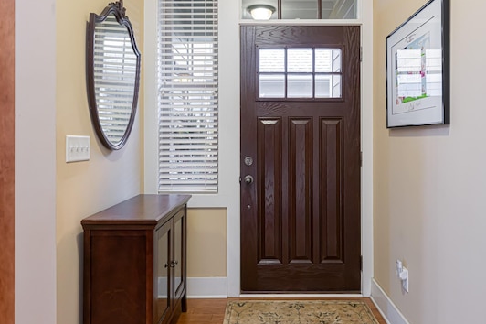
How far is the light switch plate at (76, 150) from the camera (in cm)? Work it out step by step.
Opposite edges: (77, 135), (77, 162)
Physical span: about 12.7 cm
Span in pixels = 162 - 135 = 27 px
Focal length: about 370 px
Depth = focal length * physical span / span in pixels = 370 * 12.7 / 27 = 174.0 cm
